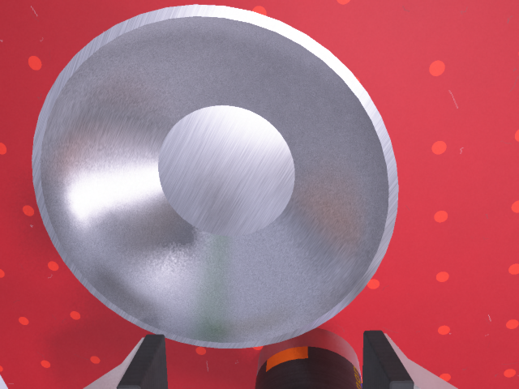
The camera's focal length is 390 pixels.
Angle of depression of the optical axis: 67°
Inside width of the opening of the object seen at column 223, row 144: 0.134 metres
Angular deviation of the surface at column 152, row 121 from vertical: 50°
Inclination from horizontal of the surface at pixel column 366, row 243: 57°
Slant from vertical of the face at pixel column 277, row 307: 39°
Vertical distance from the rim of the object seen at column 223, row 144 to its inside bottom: 0.036 metres
